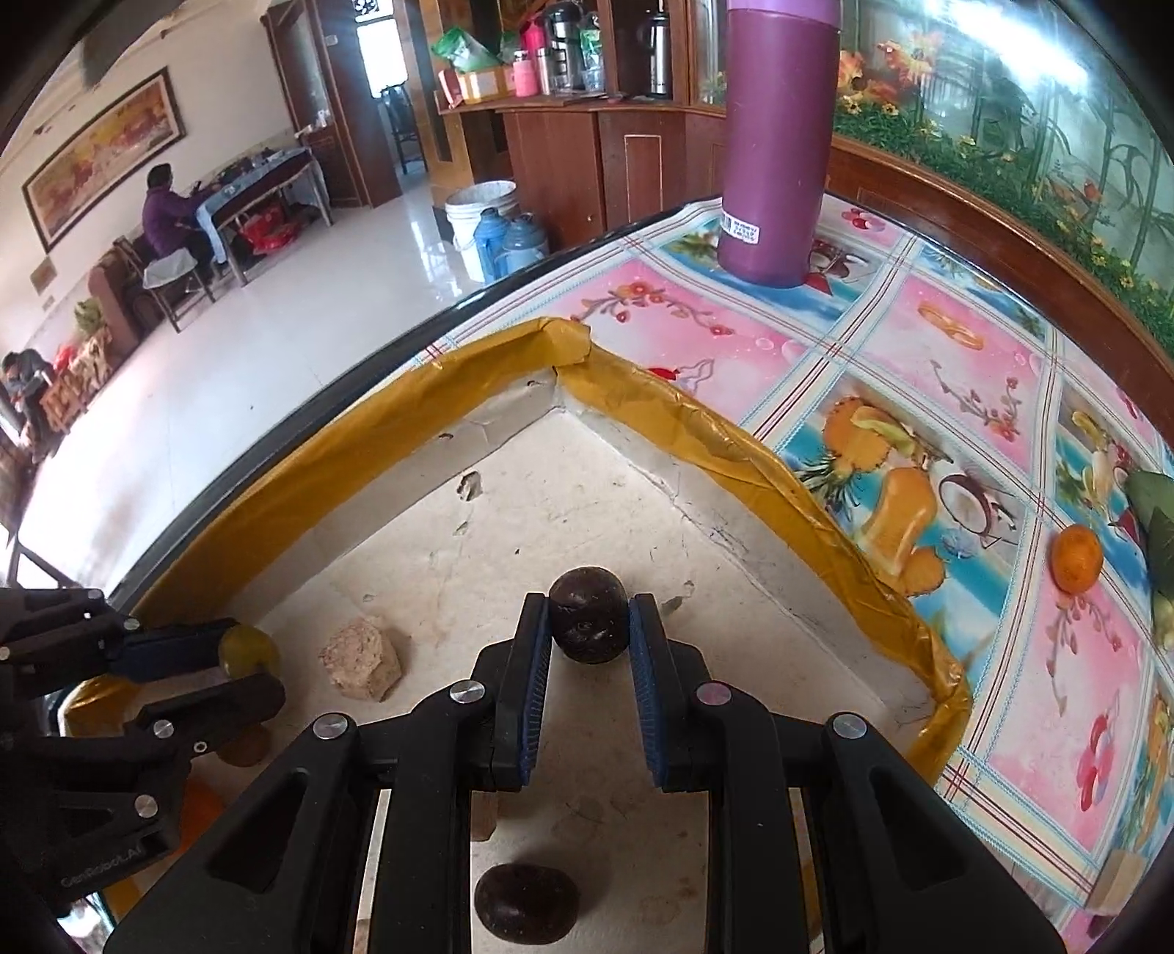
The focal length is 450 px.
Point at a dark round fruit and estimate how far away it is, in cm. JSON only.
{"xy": [588, 601], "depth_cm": 11.3}
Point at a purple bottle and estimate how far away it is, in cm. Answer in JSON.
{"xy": [784, 157], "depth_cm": 17.6}
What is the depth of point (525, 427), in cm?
17.5
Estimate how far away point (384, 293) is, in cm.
177.2
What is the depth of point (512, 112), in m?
1.027
